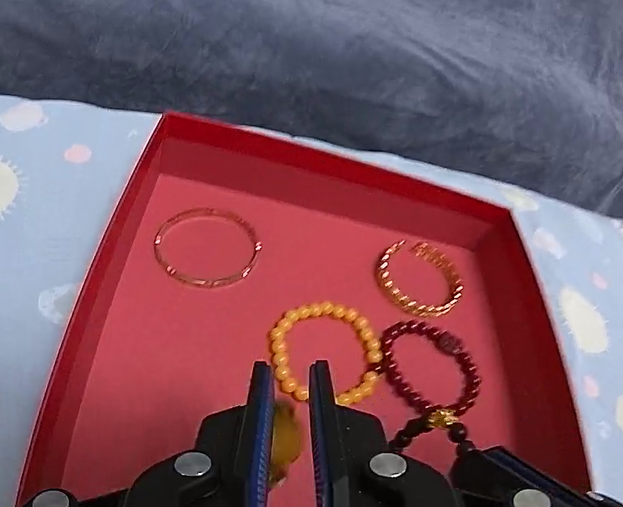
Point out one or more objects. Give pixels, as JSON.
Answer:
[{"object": "blurred amber bracelet", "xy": [286, 439]}]

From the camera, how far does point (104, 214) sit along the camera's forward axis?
257mm

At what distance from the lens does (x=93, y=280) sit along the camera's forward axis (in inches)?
7.03

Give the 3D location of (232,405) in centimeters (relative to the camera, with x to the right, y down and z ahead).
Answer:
(-3.6, 7.1, 20.8)

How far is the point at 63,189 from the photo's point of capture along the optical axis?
0.851 ft

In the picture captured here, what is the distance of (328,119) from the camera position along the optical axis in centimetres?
77.3

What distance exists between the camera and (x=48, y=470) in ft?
0.46

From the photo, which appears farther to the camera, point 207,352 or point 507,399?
point 507,399

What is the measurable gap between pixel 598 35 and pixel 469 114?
0.64 meters

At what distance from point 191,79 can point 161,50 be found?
0.07 metres

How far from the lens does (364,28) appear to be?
728 millimetres

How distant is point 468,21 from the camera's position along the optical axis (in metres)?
0.93

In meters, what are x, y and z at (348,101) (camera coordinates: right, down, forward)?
(0.064, -0.255, 0.757)

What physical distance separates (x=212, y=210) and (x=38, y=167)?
122 millimetres

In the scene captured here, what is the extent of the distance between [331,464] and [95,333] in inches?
6.04

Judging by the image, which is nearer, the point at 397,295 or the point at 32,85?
the point at 397,295

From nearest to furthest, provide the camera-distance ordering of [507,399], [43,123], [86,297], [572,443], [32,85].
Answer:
[86,297]
[572,443]
[507,399]
[43,123]
[32,85]

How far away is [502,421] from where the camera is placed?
0.25 m
